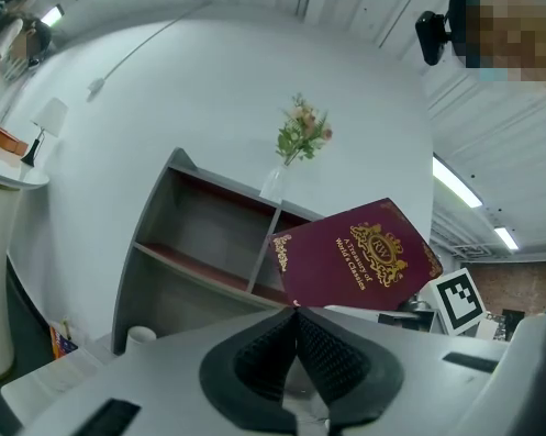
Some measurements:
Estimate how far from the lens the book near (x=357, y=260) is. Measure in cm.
About 19.3 cm from the camera.
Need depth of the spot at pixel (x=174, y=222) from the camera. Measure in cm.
Estimated at 51.8 cm.
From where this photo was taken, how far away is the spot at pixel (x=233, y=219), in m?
It's about 0.531 m away.
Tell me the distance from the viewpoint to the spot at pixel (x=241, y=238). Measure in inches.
Its depth is about 20.5 in.
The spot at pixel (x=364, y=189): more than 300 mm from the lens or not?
yes
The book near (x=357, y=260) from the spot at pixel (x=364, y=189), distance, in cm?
Straight line: 48.1 cm.
